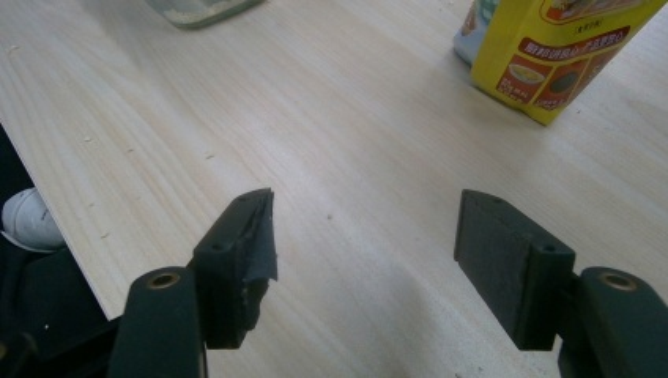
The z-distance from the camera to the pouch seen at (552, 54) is 0.139 meters.
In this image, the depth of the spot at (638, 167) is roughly 0.161 meters.
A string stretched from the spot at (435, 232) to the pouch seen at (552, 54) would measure 0.087 meters.
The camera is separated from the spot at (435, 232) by 0.142 meters.
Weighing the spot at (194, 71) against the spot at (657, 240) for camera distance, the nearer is the spot at (657, 240).
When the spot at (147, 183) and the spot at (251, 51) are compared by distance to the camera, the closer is the spot at (147, 183).
